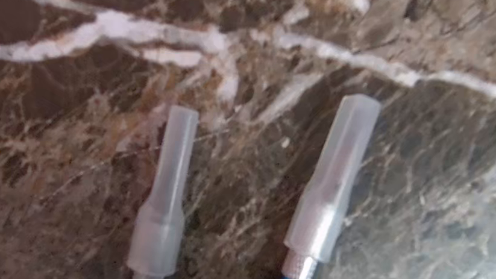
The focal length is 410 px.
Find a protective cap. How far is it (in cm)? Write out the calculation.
Pixel: (323, 205)
Edge pixels: (305, 255), (362, 95)
Size in pixels = sqrt((362 - 305)^2 + (255 - 95)^2) = 170 px
Actual size: about 4.3 cm
Distance = focal length * actual size / size in pixels = 410 * 4.3 / 170 = 10.4 cm
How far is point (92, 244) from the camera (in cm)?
11.4
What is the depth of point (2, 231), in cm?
11.3
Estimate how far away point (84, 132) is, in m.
0.111
